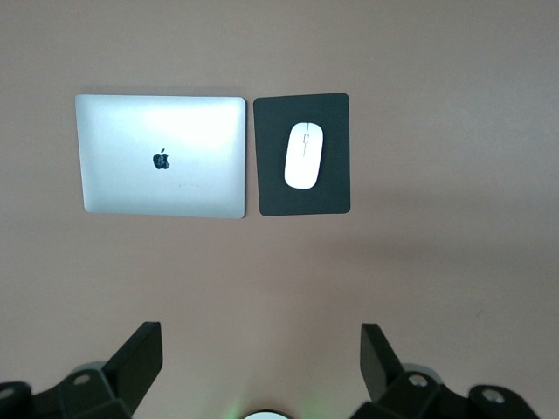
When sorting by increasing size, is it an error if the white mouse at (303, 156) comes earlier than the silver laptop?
No.
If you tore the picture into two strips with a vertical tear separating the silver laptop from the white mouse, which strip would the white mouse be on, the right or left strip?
Right.
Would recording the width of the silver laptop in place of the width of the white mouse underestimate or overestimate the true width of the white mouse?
Overestimate.
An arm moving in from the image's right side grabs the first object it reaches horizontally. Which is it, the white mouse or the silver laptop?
The white mouse.
